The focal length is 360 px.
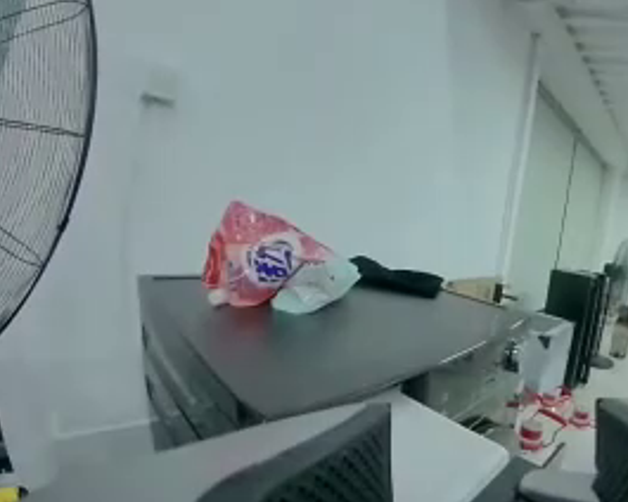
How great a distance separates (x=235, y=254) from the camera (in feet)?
2.104

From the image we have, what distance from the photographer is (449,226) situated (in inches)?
68.32

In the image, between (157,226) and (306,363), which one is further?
(157,226)

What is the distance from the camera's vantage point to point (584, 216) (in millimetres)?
3611

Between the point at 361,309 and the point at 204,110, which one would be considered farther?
the point at 204,110

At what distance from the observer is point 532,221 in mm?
2688

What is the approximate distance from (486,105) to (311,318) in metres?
1.776

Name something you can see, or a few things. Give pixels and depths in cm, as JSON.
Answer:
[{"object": "drawer", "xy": [468, 377], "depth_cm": 48.3}]

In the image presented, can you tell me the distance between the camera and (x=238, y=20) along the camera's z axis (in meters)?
0.969

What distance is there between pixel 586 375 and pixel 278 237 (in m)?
2.738

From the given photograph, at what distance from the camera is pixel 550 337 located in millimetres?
1461

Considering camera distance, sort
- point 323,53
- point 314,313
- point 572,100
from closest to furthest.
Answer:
point 314,313, point 323,53, point 572,100

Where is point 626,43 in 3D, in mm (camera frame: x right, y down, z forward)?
(2216, -1666, 1723)

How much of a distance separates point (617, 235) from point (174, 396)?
544.8 centimetres

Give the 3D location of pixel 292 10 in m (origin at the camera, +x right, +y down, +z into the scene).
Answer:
(-0.122, -0.732, 1.043)

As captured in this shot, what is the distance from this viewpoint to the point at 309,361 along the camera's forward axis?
43.5 cm

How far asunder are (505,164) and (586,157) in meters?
2.519

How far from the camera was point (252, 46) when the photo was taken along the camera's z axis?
1.015 metres
